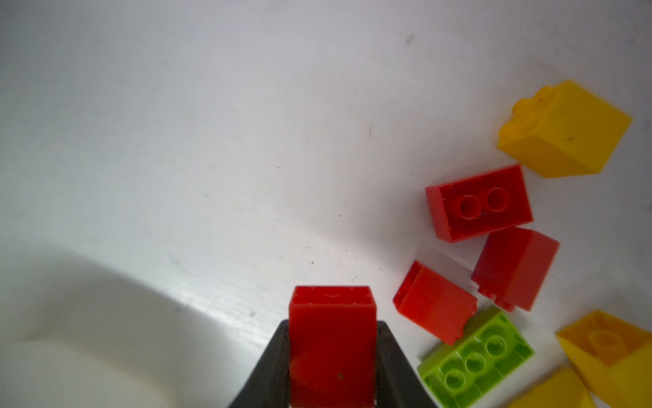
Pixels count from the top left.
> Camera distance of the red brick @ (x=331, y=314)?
About 0.077 metres from the camera.
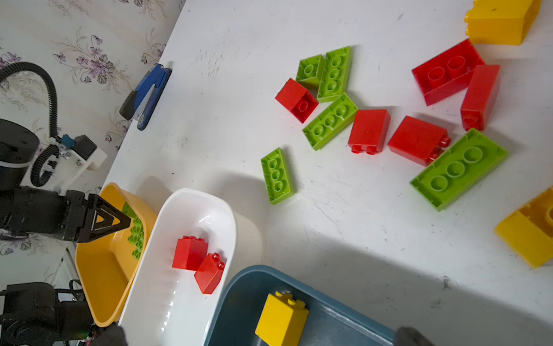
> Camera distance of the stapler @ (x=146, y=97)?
About 0.642 metres from the camera.
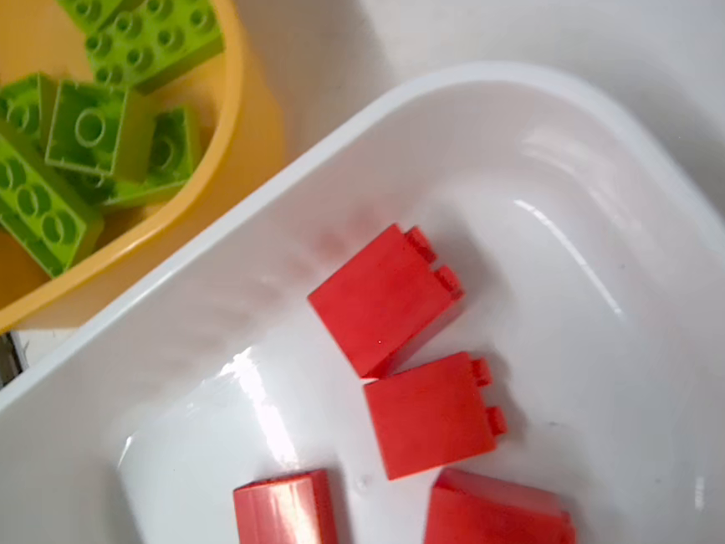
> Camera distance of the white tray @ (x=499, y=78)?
About 0.153 metres from the camera.
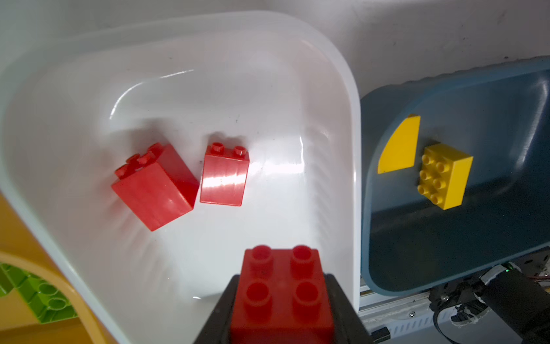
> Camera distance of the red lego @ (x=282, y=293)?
About 0.080 metres from the camera.
